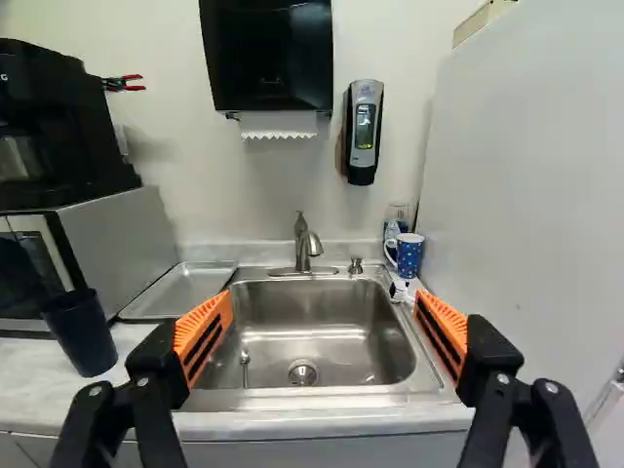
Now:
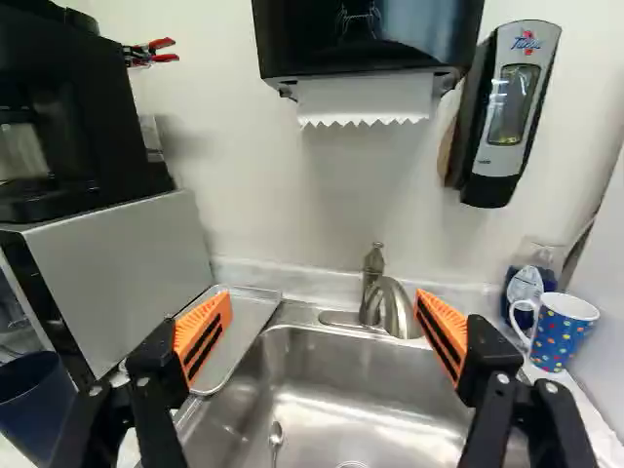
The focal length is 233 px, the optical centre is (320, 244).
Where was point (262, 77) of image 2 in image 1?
[216, 109]
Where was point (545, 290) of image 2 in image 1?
[401, 232]
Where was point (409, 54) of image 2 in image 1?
[301, 103]
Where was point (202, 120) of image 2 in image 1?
[160, 131]
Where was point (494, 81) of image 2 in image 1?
[353, 113]
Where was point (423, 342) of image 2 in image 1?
[338, 276]
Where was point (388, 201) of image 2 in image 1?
[307, 186]
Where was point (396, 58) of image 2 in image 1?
[294, 104]
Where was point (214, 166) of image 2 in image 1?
[173, 166]
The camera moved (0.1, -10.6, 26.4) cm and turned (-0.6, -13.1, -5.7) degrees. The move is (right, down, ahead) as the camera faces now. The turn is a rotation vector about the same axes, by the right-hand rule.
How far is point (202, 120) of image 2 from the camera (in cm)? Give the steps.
Match in image 1: (160, 131)
Lens distortion: small
Corrected for the turn = (160, 131) rotated by (0.6, 13.1, 5.7) degrees = (238, 129)
Parallax in x = 238 - 202 = 36 px
Pixels from centre = 238 - 320 = -82 px
Depth = (focal length · move right - pixels from centre · move ahead) / parallax = (233 · 0.1 - (-82) · 26.4) / 36 = (23.3 - (-2164.8)) / 36 = 2188.1 / 36 = 60.8 cm
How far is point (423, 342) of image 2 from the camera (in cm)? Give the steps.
Match in image 1: (338, 276)
Lens distortion: small
Corrected for the turn = (338, 276) rotated by (0.6, 13.1, 5.7) degrees = (390, 279)
Parallax in y = 279 - 342 = -63 px
Pixels from centre = 279 - 244 = 35 px
Depth = (focal length · move down - pixels from centre · move ahead) / parallax = (233 · (-10.6) - 35 · 26.4) / (-63) = (-2469.8 - 924) / (-63) = -3393.8 / (-63) = 53.9 cm
